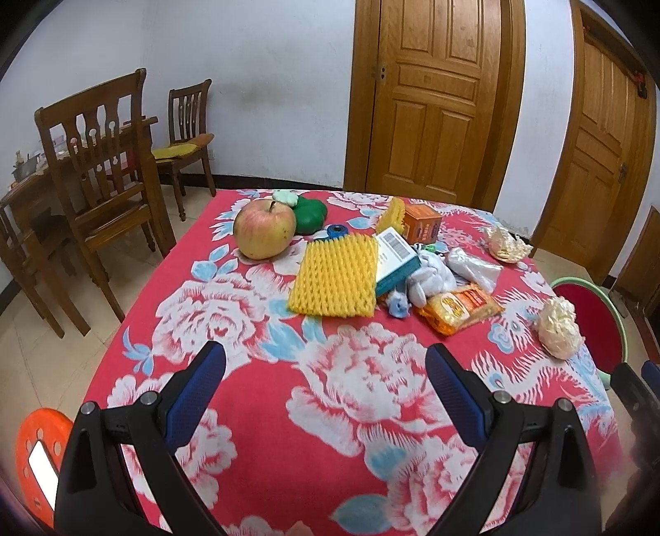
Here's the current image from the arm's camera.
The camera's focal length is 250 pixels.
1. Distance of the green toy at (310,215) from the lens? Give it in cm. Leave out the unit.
34.2
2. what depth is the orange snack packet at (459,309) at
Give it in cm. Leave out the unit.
21.7
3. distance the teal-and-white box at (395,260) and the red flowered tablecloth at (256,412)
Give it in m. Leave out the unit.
0.171
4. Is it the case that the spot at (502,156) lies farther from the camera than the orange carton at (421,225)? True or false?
True
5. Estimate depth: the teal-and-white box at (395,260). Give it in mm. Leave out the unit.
221
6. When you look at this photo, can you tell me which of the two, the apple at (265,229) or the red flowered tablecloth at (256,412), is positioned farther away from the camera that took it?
apple
